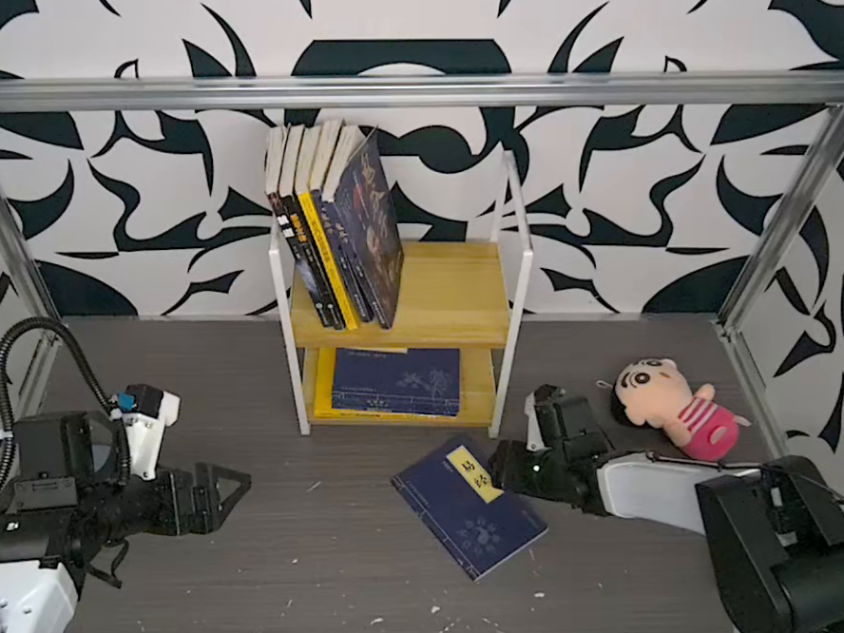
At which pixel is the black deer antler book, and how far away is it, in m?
(316, 266), 0.860 m
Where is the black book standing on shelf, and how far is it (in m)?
(279, 203), 0.800 m
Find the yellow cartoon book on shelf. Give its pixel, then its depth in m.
(325, 405), 1.063 m
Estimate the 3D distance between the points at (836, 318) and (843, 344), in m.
0.038
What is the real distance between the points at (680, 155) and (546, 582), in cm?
64.3
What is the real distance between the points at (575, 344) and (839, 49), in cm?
53.6
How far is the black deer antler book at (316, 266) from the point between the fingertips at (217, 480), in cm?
27.7
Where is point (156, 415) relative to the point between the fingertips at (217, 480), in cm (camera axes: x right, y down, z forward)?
-4.5, -7.4, -7.6
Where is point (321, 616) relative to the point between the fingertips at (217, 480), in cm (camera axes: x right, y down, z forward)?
10.9, 18.6, 11.6
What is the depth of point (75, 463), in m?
0.630
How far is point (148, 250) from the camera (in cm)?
119.4
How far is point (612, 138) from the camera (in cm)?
103.9
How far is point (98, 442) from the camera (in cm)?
65.9
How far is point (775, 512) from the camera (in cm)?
58.5
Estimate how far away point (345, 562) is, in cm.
96.7
